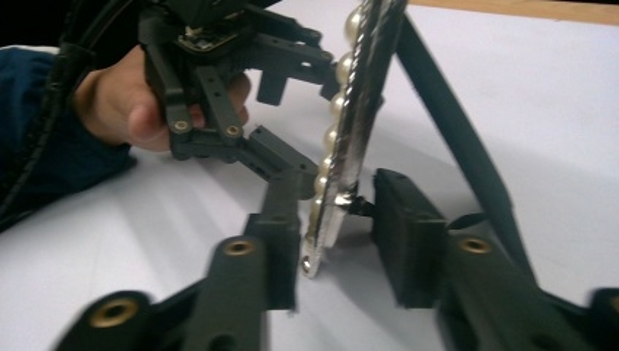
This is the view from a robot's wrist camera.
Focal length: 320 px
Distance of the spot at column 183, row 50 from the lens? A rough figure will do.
17 centimetres
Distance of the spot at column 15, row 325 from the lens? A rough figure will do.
19 centimetres
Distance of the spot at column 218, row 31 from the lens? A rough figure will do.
18 centimetres
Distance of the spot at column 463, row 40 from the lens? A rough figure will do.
32 centimetres
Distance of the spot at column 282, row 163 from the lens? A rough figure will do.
17 centimetres
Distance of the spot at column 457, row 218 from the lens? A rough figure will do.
18 centimetres
